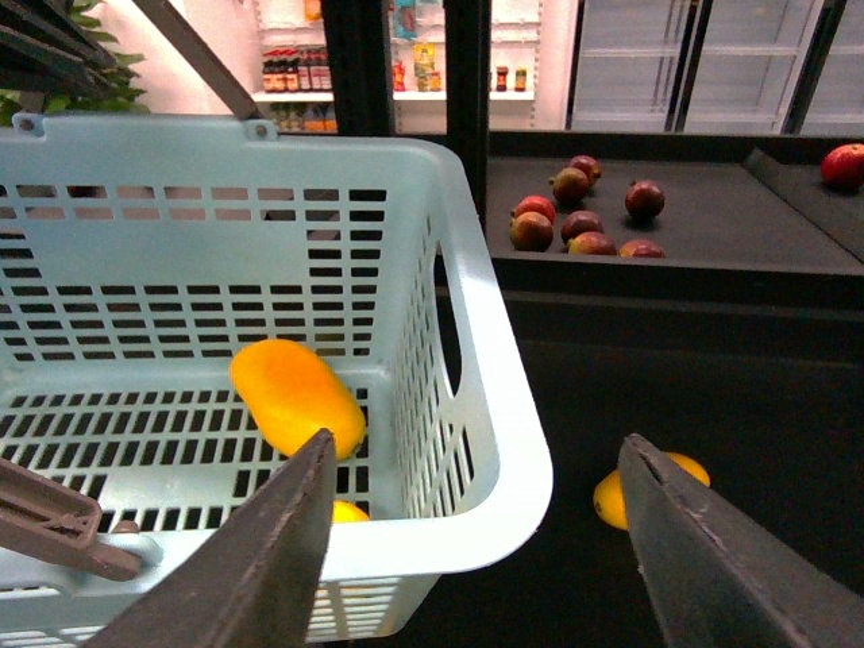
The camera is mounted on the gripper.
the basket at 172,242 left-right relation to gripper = left
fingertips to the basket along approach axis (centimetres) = 27.2
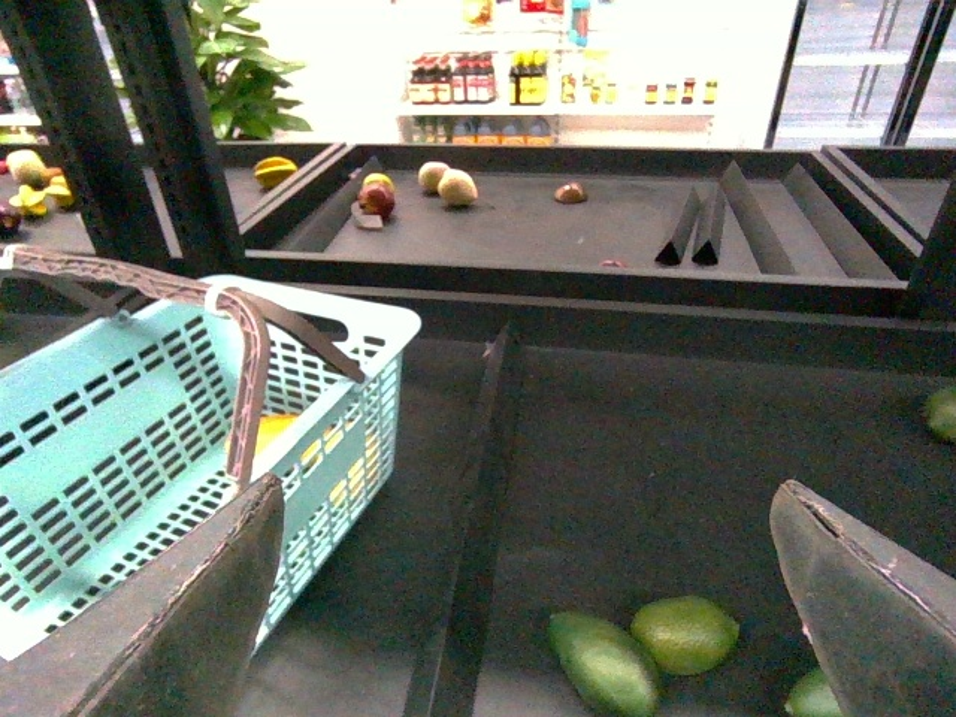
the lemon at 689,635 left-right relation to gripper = right
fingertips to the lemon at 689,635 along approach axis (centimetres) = 21.3
